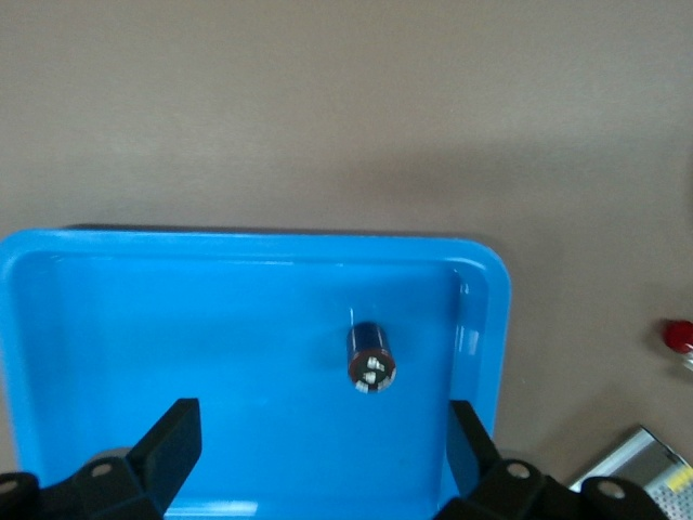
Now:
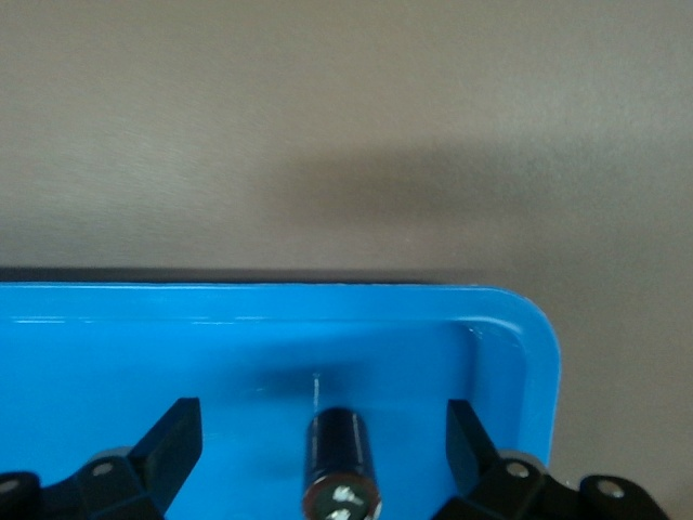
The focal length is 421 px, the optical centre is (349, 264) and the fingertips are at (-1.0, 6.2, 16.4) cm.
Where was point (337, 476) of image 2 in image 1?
[369, 352]
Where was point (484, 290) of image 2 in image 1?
[462, 242]
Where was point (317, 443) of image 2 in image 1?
[355, 340]
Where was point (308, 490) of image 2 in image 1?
[351, 360]
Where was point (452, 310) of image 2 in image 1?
[440, 253]
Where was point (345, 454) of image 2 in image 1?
[373, 343]
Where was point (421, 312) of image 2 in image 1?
[420, 255]
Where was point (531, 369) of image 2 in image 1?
[491, 292]
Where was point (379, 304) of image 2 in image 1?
[392, 250]
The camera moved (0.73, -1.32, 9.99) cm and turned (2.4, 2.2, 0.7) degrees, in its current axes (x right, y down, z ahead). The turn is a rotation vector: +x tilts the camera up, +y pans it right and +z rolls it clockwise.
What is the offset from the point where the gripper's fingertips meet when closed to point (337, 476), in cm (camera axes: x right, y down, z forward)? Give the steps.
Same point in image 1: (369, 352)
Lens distortion: small
With the camera's turn undone = (369, 352) rotated by (-2.4, -2.2, -0.7) degrees = (354, 370)
Shift in y = 370 - 476 = -106 px
Pixels from centre = 370 - 264 = 106 px
Depth = (focal length * move down - pixels from centre * move ahead) / shift = (421 * (-1.32) - 106 * 9.99) / (-106) = (-555.72 - 1058.94) / (-106) = -1614.66 / (-106) = 15.2 cm
Right of the camera = (x - centre x) * depth / focal length = (337 - 349) * 15.2 / 421 = -0.4 cm
Down from the camera = (y - centre y) * depth / focal length = (476 - 264) * 15.2 / 421 = 7.7 cm
From the fingertips = (right, down, depth) - fingertips = (-0.4, 7.7, 15.2) - (-1.0, 6.2, 16.4) = (0.6, 1.5, -1.2) cm
Is that point where the fingertips would close? maybe
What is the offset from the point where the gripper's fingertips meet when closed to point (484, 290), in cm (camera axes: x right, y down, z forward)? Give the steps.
Same point in image 1: (462, 242)
Lens distortion: small
With the camera's turn undone = (462, 242) rotated by (-2.4, -2.2, -0.7) degrees = (445, 259)
Shift in x = 445 - 484 = -39 px
Pixels from centre = 445 - 349 = 96 px
Depth = (focal length * move right - pixels from centre * move ahead) / shift = (421 * 0.73 - 96 * 9.99) / (-39) = (307.33 - 959.04) / (-39) = -651.71 / (-39) = 16.7 cm
Right of the camera = (x - centre x) * depth / focal length = (484 - 349) * 16.7 / 421 = 5.4 cm
Down from the camera = (y - centre y) * depth / focal length = (290 - 264) * 16.7 / 421 = 1.0 cm
From the fingertips = (right, down, depth) - fingertips = (5.4, 1.0, 16.7) - (-1.0, 6.2, 16.4) = (6.4, -5.2, 0.3) cm
Is that point where the fingertips would close? no
